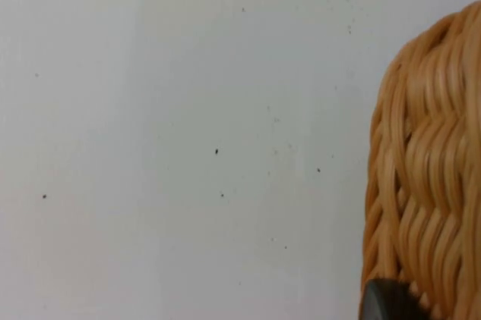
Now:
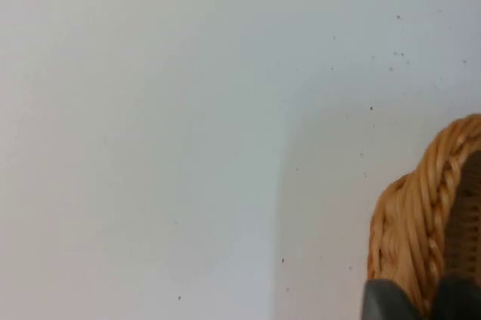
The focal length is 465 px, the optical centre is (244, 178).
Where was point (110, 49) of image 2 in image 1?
out of view
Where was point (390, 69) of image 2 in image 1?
out of view
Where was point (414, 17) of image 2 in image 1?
out of view
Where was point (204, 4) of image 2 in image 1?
out of view
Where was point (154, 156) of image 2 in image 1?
out of view
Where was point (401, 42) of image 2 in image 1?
out of view
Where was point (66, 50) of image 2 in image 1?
out of view
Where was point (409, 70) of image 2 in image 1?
out of view
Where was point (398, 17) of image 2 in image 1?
out of view
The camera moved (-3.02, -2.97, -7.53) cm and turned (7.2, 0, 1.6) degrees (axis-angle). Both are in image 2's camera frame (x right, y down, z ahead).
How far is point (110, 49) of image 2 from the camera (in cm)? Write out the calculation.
Match in image 1: out of view, so can't triangulate
Depth ≈ 19.7 cm
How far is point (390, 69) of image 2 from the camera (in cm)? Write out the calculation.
Match in image 1: out of view, so can't triangulate
Depth ≈ 24.2 cm
